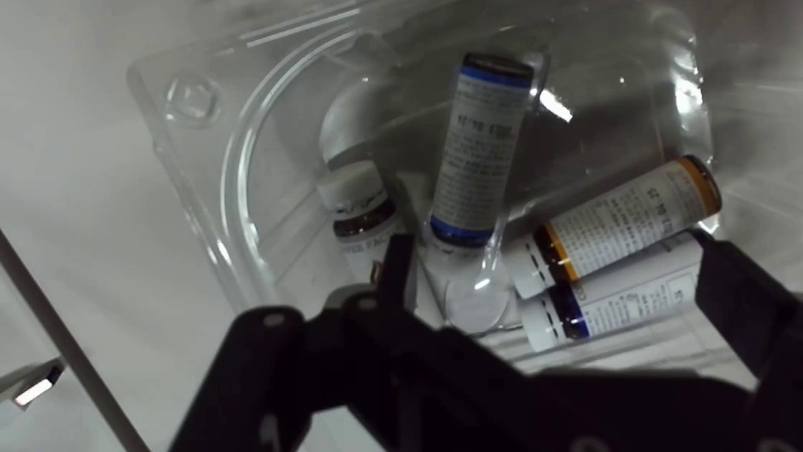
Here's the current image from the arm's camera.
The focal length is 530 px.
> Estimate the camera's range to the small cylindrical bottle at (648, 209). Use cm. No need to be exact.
About 18cm.
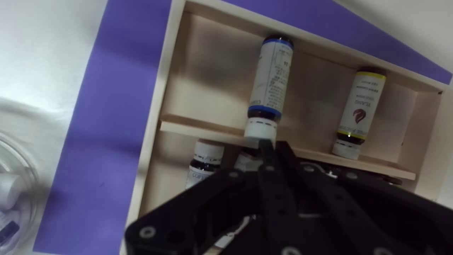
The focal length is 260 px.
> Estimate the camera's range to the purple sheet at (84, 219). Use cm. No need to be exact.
About 19cm.
